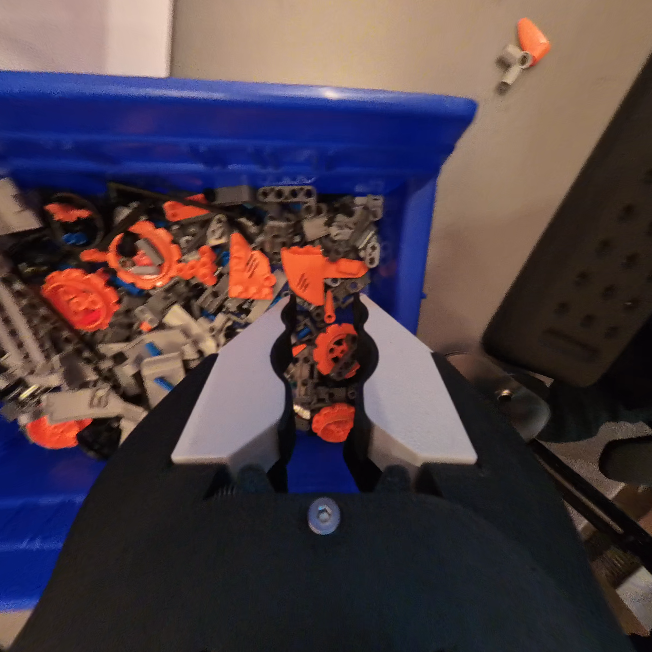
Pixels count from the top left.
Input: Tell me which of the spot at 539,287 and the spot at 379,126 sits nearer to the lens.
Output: spot at 379,126
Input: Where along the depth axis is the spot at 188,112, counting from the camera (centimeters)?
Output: 7.9
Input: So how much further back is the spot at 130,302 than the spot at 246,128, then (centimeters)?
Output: 8.4
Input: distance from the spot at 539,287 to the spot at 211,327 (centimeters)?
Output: 22.4
